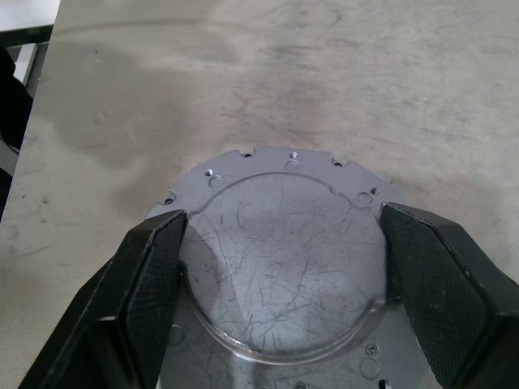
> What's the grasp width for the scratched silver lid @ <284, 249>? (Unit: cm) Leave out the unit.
7.2
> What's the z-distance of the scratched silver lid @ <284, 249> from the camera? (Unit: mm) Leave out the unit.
92
